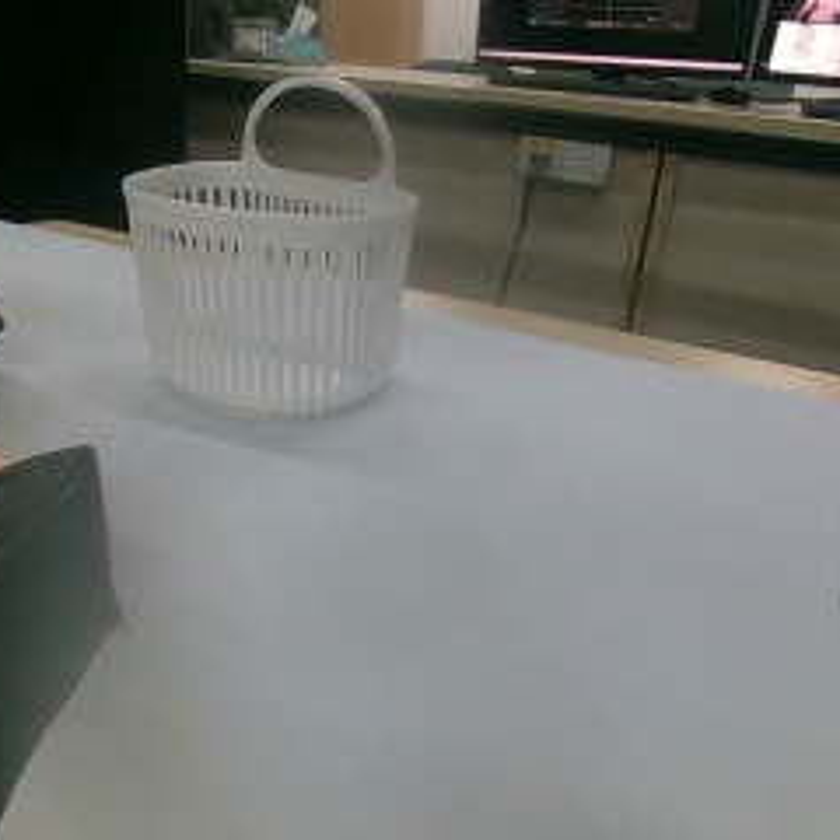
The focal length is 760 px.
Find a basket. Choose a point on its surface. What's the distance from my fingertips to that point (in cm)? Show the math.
Where the fingertips would meet: at (468, 477), depth ≈ 11.2 cm
Basket: at (271, 246), depth ≈ 31.0 cm
Ahead = object depth − fingertip depth = 31.0 − 11.2 = 19.8 cm
Right of the fingertips ≈ -6.4 cm
Down from the fingertips ≈ -7.9 cm
Straight-line distance = √(ahead² + right² + down²) = √(19.8² + (-6.4)² + (-7.9)²) = 22.3 cm
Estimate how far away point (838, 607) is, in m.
0.25
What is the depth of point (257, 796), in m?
0.18
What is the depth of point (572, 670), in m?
0.22
